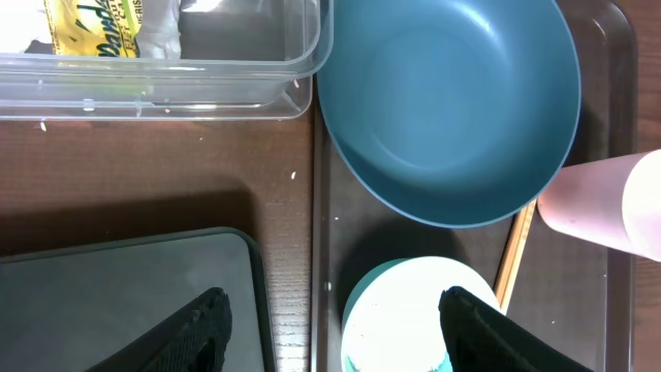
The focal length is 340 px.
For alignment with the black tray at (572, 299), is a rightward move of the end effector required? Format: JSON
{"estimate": true}
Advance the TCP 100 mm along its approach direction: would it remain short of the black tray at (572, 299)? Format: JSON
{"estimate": true}
